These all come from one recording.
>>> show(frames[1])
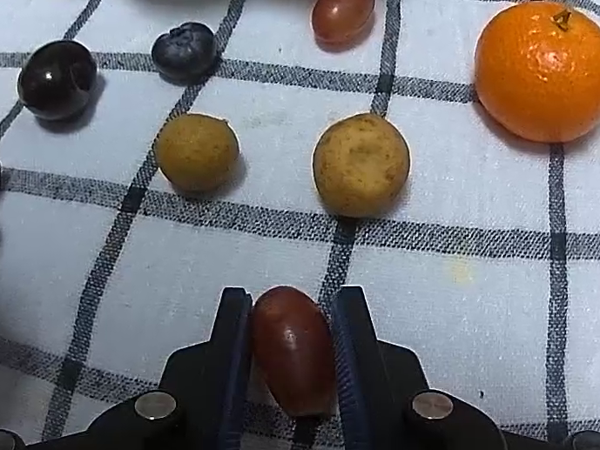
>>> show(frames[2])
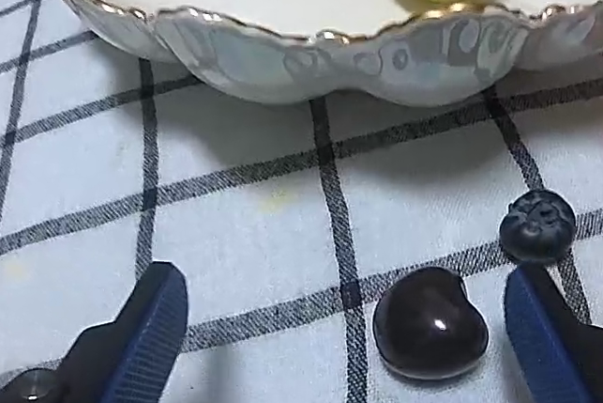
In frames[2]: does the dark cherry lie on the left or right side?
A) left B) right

B

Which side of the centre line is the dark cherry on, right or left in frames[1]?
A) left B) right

A

